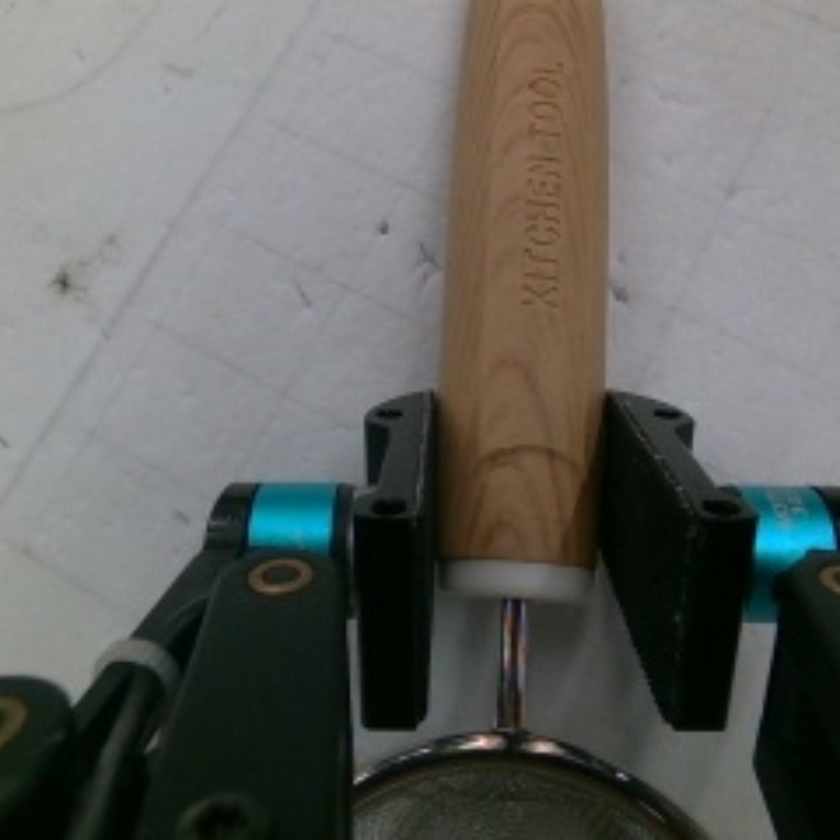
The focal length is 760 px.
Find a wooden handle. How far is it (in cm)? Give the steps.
Pixel: (526, 222)
Endpoints: (445, 296), (602, 300)
Size in the image = sqrt((602 - 445)^2 + (300 - 296)^2) = 157 px
Physical size ≈ 1.9 cm
Distance from the camera = focal length * physical size / size in the image = 760 * 1.9 / 157 = 9.2 cm
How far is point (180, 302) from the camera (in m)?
0.122
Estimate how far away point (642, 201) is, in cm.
12.3
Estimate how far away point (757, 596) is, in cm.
7.3
